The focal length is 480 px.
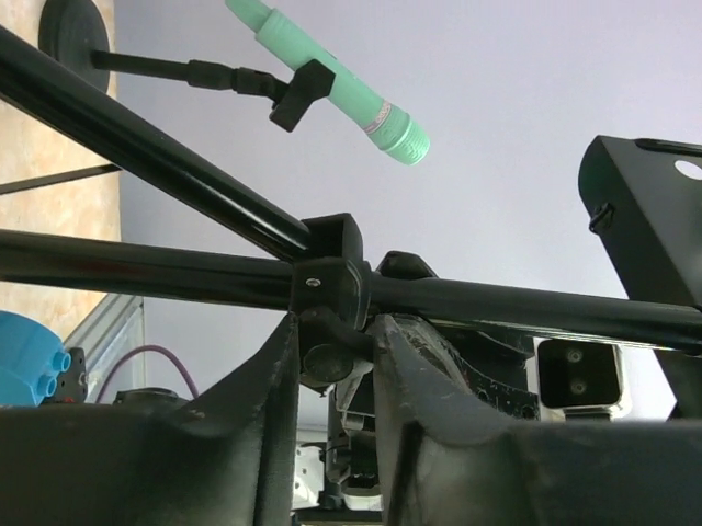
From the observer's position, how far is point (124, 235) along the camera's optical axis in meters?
0.674

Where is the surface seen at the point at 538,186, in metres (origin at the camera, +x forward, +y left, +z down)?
(0.687, -0.268, -0.110)

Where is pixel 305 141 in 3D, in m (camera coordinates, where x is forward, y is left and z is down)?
(0.644, 0.062, -0.165)

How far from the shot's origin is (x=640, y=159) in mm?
355

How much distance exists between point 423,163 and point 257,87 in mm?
291

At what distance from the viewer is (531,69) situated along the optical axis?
62.2cm

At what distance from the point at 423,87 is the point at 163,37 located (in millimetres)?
335

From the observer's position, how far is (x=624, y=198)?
1.084ft

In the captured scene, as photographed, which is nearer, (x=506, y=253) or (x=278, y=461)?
(x=278, y=461)

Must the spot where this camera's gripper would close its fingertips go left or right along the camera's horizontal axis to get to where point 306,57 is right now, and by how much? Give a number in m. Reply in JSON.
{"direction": "left", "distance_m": 0.036}

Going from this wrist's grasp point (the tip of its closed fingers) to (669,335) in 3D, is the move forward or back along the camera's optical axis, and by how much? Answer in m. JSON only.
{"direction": "forward", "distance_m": 0.040}

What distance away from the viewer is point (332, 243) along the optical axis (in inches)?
6.06

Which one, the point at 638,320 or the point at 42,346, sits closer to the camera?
the point at 638,320

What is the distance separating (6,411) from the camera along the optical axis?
33 mm

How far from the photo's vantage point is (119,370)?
2.144 feet

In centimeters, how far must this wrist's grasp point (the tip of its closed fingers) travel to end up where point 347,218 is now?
3.4

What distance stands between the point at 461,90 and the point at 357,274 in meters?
0.550

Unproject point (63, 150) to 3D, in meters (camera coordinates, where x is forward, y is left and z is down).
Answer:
(0.437, 0.272, -0.106)

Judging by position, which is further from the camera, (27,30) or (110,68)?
(110,68)

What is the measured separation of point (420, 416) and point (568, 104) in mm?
679

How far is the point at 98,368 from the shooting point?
0.573 metres

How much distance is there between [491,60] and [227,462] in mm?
665

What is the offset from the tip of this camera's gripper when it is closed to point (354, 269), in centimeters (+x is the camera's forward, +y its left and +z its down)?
(0.1, -0.5, -1.7)

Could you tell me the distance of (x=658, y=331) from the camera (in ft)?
0.613

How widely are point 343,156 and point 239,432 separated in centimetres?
62.4

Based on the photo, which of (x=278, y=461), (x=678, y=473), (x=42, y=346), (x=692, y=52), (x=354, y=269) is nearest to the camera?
(x=678, y=473)

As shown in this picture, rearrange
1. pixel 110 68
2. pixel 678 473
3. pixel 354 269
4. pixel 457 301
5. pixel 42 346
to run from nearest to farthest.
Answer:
pixel 678 473, pixel 354 269, pixel 457 301, pixel 42 346, pixel 110 68
